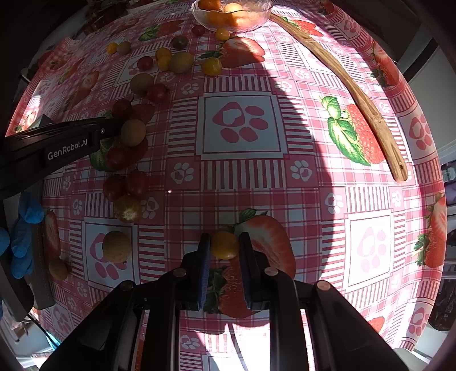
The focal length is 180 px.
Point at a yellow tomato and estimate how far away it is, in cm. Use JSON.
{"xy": [224, 242], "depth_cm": 11.7}
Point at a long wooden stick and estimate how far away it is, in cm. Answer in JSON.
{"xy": [325, 59], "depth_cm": 15.0}
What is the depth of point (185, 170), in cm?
14.0
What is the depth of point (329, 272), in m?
0.118
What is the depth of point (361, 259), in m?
0.117
